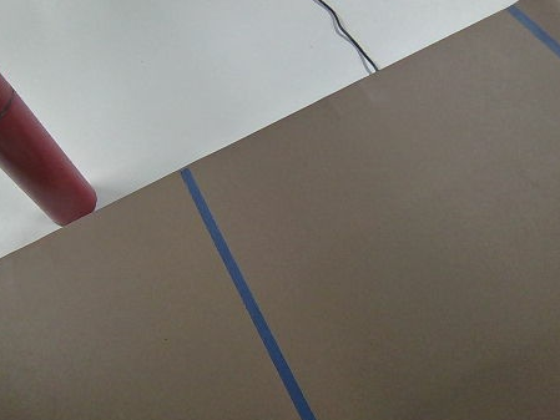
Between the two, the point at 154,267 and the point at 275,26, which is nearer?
the point at 154,267

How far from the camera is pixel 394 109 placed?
0.608 m

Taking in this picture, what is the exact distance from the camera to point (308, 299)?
51.3cm

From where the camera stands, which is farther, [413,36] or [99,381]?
[413,36]

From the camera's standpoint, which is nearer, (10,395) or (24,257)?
(10,395)

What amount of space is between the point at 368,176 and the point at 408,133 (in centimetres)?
6.3

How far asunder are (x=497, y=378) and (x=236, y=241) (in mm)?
258

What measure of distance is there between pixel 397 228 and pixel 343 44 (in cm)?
37.0

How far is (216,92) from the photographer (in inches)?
31.65

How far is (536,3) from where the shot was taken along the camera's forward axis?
65.2 cm

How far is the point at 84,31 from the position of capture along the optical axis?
917 millimetres

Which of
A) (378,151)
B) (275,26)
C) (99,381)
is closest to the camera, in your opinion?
(99,381)

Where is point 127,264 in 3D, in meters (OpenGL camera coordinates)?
(-0.148, -0.053, -0.561)

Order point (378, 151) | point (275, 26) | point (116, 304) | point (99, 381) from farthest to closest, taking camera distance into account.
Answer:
point (275, 26), point (378, 151), point (116, 304), point (99, 381)

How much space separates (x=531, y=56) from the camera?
2.016ft

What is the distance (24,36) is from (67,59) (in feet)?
0.352

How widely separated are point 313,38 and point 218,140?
20.8 centimetres

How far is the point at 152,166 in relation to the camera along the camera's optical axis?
29.72 inches

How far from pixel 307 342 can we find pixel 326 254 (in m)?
0.085

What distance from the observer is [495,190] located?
540mm

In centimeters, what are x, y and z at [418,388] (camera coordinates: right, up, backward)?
(11.1, -14.3, -45.8)

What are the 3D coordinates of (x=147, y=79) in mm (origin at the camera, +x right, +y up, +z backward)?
(-190, 187, -841)

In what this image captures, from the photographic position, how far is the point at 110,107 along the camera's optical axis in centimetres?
82.3
